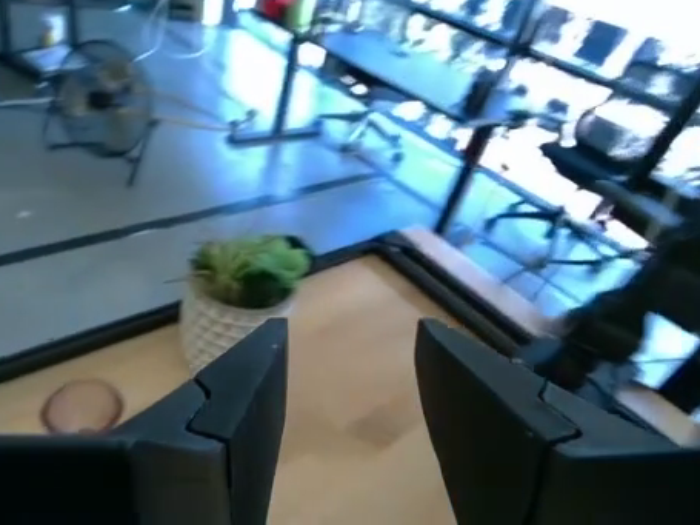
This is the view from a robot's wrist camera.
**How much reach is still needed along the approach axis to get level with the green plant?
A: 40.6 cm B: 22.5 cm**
A: 40.6 cm

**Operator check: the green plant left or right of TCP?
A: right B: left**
B: left

